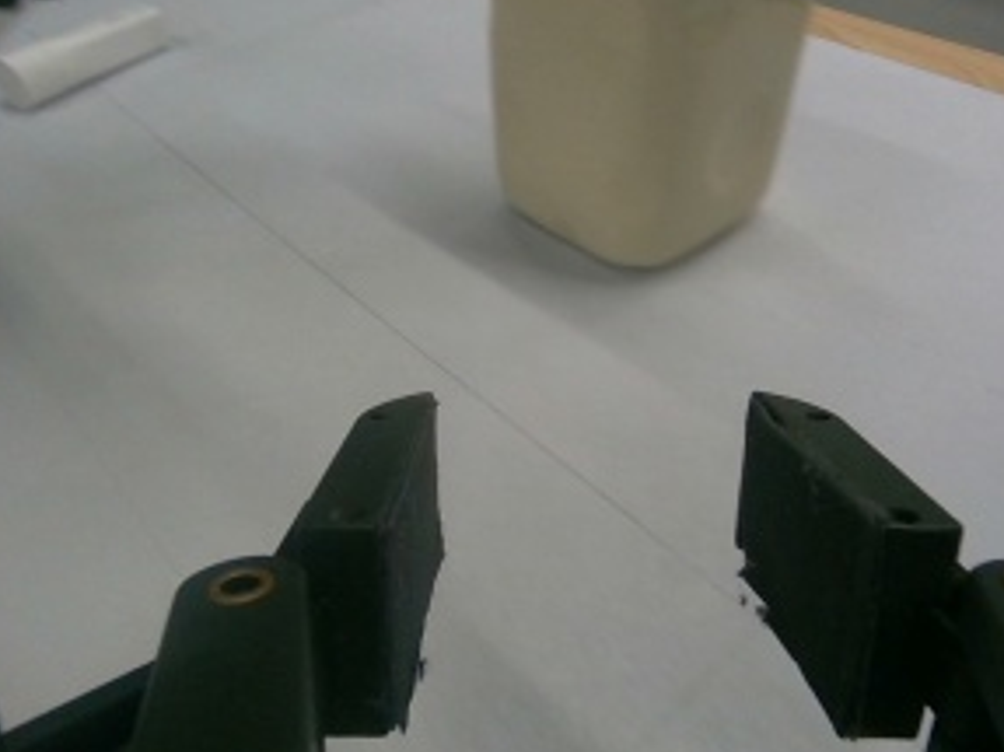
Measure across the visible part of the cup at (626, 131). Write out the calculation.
Physical size ≈ 9.4 cm
Edge pixels: (495, 131), (781, 131)
Apparent size = 781 − 495 = 286 px
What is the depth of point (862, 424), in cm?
21.1
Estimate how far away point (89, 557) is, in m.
0.19
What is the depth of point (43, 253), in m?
0.28
